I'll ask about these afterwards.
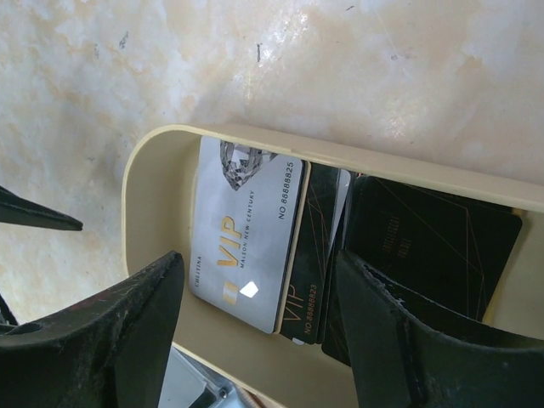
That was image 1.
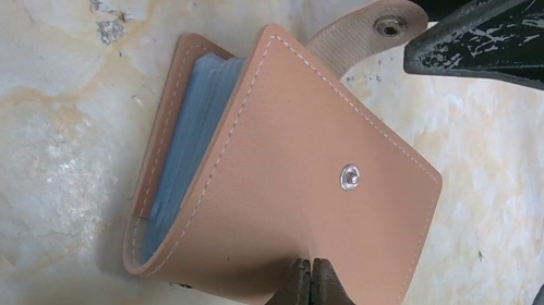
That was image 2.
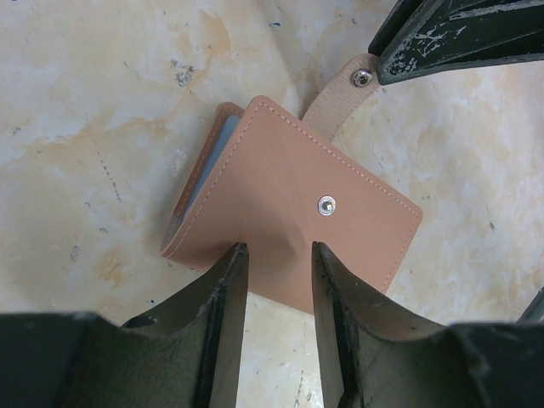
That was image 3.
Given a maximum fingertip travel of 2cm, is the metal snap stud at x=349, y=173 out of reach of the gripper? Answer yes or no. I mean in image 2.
yes

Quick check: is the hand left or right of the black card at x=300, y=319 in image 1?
left

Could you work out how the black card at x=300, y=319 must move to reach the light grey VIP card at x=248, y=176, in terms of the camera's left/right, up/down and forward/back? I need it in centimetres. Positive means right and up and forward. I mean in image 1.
(-2.4, 6.5, -0.6)

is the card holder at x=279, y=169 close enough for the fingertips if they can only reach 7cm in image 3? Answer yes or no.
yes

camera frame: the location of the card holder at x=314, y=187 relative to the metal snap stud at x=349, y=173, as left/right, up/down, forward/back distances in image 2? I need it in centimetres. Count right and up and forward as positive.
(-1.2, -0.5, -0.9)

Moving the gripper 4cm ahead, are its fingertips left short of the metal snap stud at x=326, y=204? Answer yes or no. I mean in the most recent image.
no

